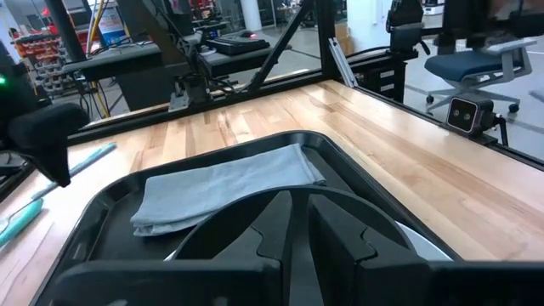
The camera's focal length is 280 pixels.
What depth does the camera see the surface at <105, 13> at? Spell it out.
One hundred fifteen centimetres.
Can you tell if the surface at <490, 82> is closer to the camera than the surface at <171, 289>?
No.
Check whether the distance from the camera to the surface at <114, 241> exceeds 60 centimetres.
No.
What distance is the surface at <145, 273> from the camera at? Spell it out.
Three centimetres.
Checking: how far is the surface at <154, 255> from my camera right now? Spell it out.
Twenty-nine centimetres.
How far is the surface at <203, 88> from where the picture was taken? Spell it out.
Seventy centimetres.
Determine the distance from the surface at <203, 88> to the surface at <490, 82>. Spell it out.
Two hundred forty-two centimetres.
